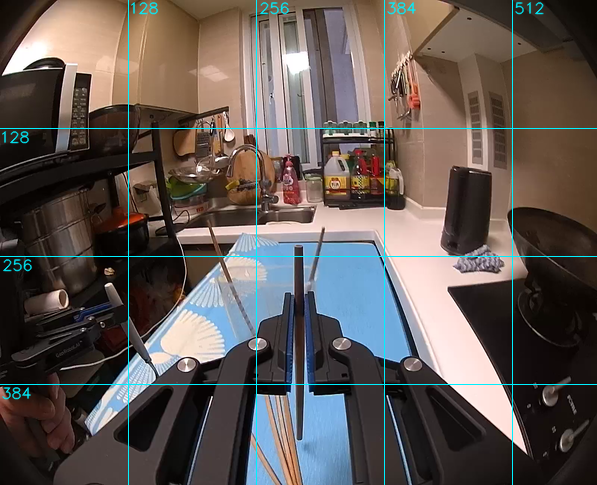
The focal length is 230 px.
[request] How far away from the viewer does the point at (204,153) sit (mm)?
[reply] Approximately 1306 mm
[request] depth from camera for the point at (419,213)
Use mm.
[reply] Approximately 843 mm
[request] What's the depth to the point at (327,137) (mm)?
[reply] Approximately 1085 mm
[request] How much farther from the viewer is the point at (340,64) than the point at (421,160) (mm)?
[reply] Approximately 313 mm
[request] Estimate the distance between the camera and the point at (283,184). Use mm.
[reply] Approximately 1273 mm
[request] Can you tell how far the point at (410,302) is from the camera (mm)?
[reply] Approximately 387 mm
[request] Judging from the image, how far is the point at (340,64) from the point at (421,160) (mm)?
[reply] Approximately 879 mm
